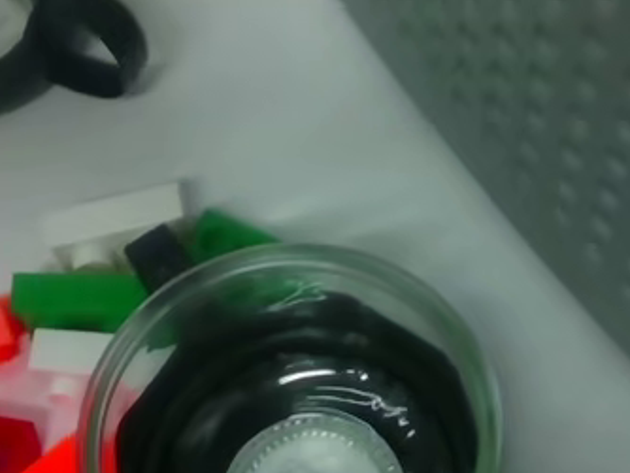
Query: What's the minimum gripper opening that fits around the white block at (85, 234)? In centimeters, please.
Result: 1.2 centimeters.
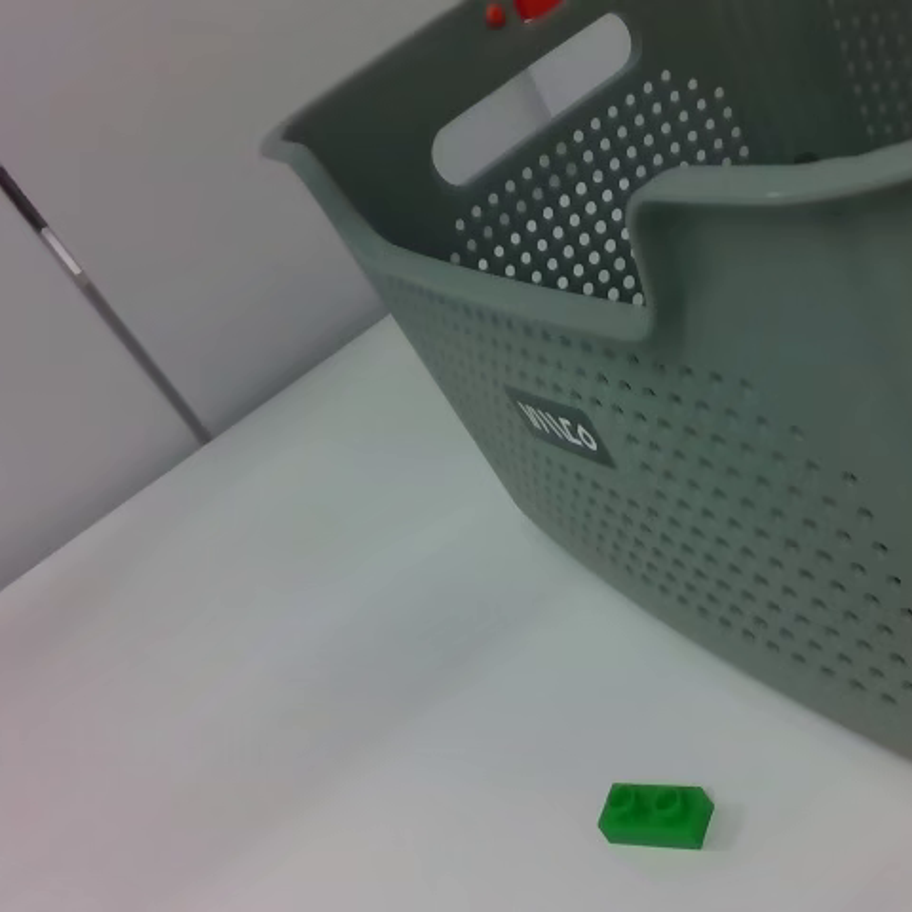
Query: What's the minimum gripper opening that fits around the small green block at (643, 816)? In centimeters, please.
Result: 1.7 centimeters.
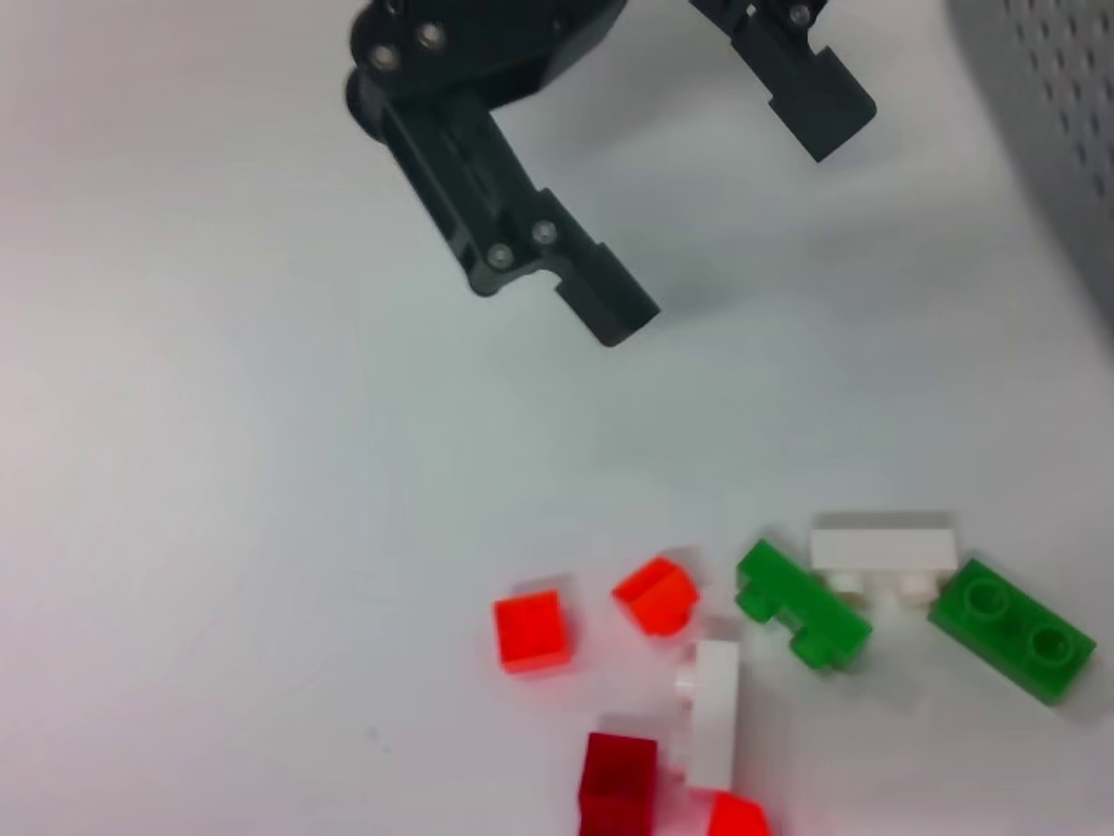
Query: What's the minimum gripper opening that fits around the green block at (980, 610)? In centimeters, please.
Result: 1.7 centimeters.
